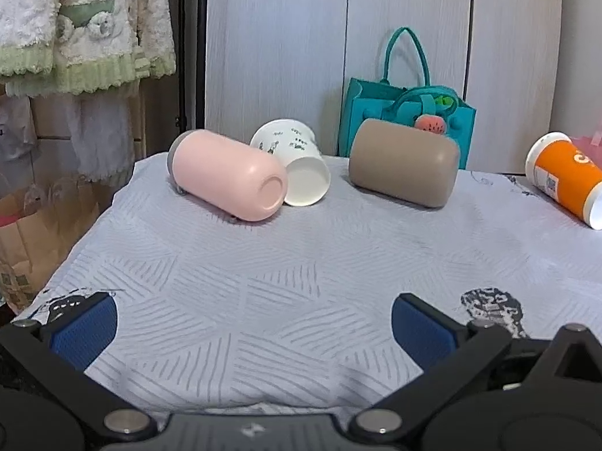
### If a text caption were centered exactly between the orange paper cup at <559, 169> and the pink cup at <236, 177>, on which side of the caption would the orange paper cup at <559, 169> be: left or right?
right

### If the photo were cut along a vertical line running between the pink cup at <236, 177> and the orange paper cup at <559, 169>, which piece would hold the orange paper cup at <559, 169>, the left or right one?
right

